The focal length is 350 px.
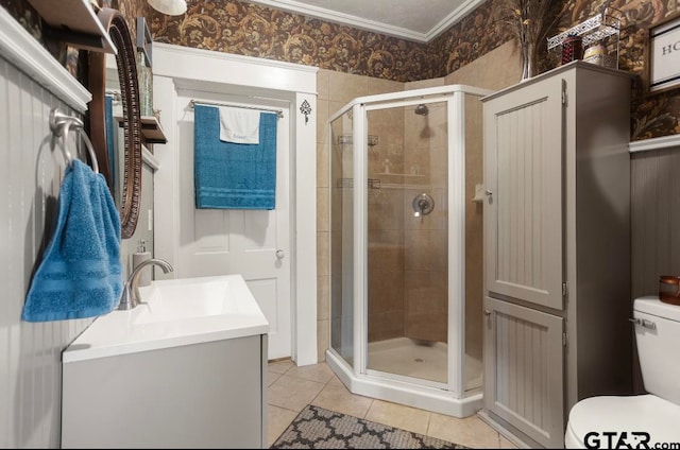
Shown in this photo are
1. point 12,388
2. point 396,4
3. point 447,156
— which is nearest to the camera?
point 12,388

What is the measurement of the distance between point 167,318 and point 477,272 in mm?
1586

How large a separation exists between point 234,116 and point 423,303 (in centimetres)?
174

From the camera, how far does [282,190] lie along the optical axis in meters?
2.52

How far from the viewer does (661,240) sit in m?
1.43

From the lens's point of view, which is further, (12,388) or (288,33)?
(288,33)

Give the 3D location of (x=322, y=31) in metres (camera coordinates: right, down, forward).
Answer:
(-0.13, -1.38, 2.53)

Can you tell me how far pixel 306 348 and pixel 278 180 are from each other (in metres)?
1.20

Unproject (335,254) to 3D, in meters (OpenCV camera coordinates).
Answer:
(-0.03, 0.21, 2.50)

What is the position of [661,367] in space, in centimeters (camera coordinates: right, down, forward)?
(115, 51, 127)

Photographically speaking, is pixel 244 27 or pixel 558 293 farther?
pixel 244 27

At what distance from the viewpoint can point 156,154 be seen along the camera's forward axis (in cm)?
209

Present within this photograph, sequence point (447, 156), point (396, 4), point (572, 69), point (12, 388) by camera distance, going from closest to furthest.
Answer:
point (12, 388) < point (572, 69) < point (447, 156) < point (396, 4)

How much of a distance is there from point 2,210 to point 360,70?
2493 millimetres

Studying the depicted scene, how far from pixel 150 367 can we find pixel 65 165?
0.48 meters

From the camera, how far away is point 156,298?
4.33 ft

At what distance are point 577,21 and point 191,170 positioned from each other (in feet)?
7.58

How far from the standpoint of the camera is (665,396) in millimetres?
1258

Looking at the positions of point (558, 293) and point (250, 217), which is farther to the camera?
point (250, 217)

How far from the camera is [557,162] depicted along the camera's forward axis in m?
1.40

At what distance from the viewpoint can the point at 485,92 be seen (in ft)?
6.50

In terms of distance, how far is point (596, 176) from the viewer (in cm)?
142

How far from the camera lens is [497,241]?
5.57 feet
